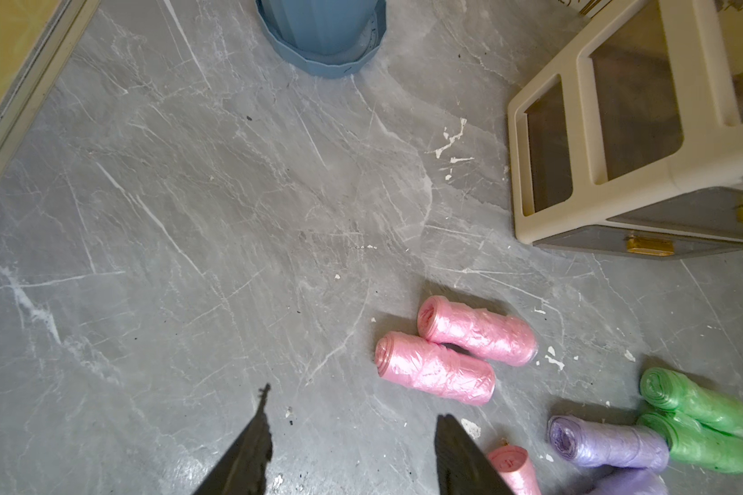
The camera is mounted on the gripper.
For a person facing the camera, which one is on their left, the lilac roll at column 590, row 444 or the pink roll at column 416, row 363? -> the lilac roll
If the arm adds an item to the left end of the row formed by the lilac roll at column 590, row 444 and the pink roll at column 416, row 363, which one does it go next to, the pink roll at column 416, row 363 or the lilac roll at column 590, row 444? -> the pink roll
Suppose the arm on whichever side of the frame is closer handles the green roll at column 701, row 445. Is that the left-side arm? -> no
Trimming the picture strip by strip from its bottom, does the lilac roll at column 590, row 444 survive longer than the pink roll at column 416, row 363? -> no
